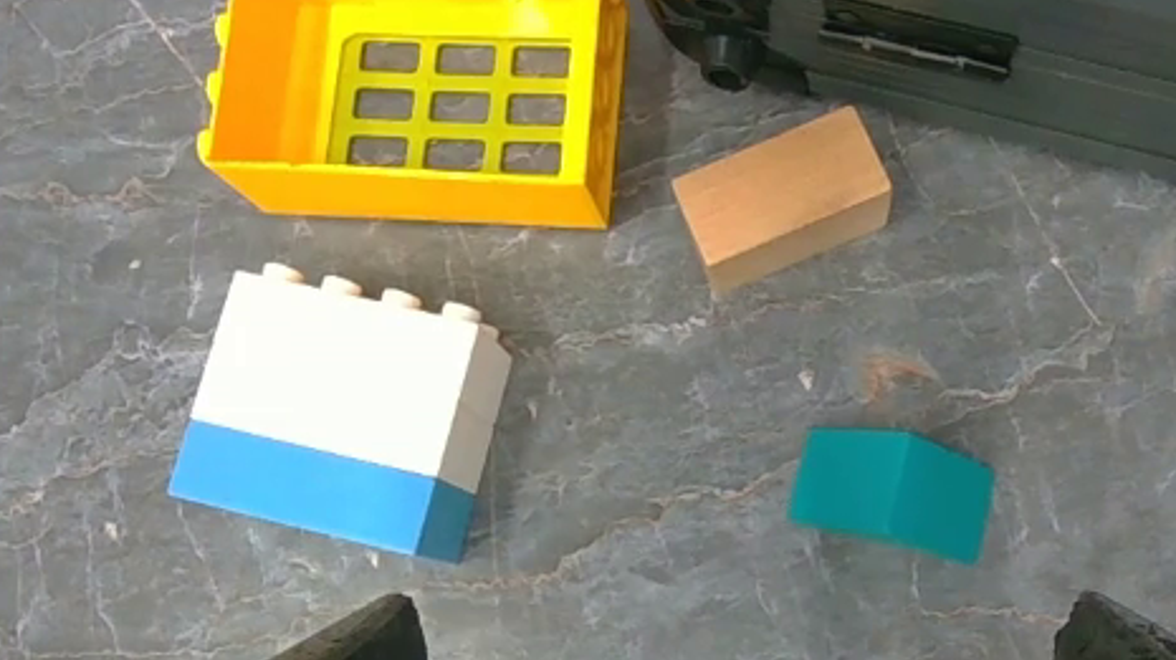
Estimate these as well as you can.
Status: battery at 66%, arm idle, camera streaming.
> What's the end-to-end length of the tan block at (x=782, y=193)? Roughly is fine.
Around 50 millimeters long.
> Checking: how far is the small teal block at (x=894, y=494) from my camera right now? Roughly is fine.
Maybe 262 millimeters.
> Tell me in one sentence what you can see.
On a grey, marble-patterned surface there are a yellow piece with a grid of openings, a white-and-blue studded brick, a tan block and a teal block, with part of a dark object at the top right.
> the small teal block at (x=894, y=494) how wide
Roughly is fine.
Best guess: 27 millimeters.
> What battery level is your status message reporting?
66%
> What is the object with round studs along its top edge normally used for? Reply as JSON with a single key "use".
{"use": "building toy structures by snapping pieces together"}
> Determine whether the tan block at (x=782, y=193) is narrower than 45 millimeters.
yes
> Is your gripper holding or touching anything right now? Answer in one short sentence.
No, my gripper appears to be empty.
